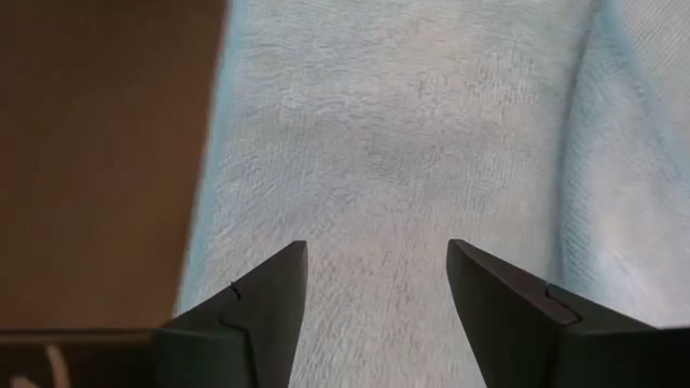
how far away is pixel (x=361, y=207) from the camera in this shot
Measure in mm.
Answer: 142
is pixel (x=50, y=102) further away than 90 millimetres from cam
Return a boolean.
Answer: true
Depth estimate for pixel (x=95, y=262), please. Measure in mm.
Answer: 133
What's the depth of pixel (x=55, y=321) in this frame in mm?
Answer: 133
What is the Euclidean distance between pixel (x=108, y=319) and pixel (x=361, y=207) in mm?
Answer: 109
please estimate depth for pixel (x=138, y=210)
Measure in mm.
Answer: 133
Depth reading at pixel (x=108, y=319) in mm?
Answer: 135
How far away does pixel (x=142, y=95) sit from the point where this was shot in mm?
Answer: 130
